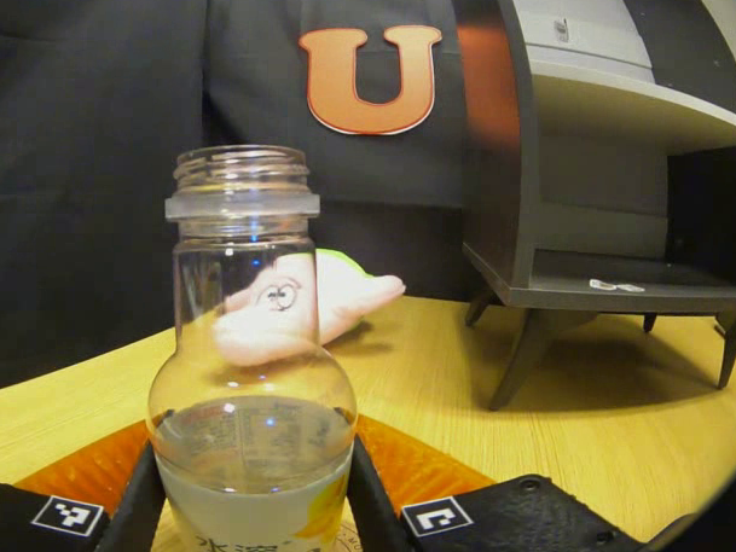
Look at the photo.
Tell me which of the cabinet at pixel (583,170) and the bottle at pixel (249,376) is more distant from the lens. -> cabinet
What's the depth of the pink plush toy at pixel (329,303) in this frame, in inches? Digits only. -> 15.1
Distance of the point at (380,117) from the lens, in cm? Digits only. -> 67.3
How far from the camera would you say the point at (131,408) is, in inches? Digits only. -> 10.0
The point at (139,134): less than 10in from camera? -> No.
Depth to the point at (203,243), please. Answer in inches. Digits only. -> 3.5
